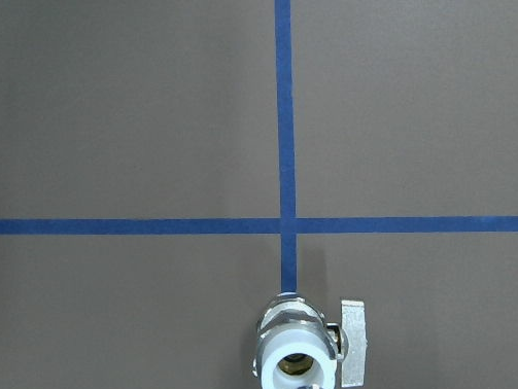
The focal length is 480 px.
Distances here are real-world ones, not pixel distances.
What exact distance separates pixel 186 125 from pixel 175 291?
0.352 feet

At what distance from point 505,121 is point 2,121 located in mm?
322

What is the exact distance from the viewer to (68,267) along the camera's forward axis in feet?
1.028

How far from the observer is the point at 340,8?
0.300 metres

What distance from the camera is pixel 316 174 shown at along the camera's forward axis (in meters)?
0.303

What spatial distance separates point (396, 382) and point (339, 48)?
0.218 m

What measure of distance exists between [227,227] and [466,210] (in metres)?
0.153

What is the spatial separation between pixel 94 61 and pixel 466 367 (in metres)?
0.309

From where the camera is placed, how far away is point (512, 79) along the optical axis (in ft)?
0.967

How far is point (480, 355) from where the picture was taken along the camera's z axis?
300mm

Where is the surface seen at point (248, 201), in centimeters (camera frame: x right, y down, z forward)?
(-0.7, 0.4, 30.6)

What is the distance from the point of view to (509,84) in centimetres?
29.5

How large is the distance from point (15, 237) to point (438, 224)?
0.274 m

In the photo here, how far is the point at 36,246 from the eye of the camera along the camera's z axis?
314 millimetres

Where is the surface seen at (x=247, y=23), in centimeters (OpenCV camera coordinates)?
(-0.7, -10.9, 30.3)

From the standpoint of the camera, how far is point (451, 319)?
11.84 inches

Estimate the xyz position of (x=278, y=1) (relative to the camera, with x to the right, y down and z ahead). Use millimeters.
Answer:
(12, -123, 302)

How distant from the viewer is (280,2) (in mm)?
302
